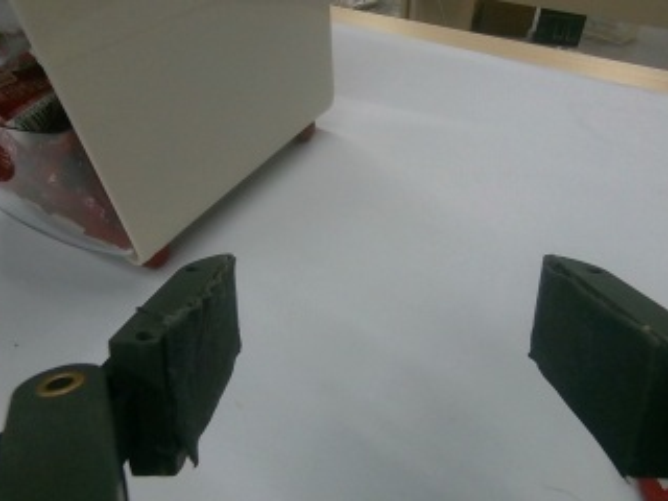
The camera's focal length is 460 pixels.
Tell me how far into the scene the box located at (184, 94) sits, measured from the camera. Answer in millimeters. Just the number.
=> 179
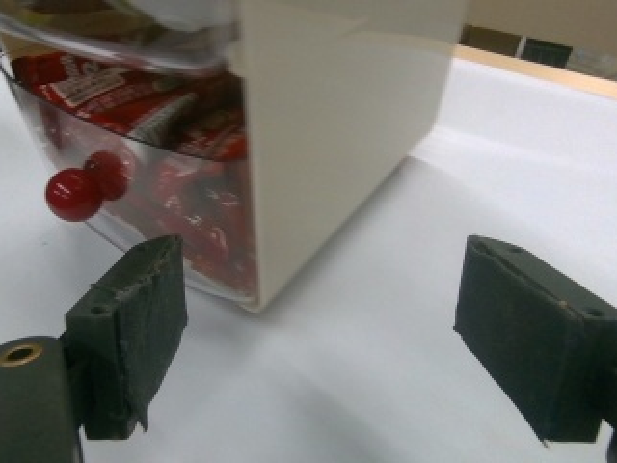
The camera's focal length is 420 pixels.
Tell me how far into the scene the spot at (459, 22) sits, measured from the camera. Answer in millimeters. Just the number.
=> 202
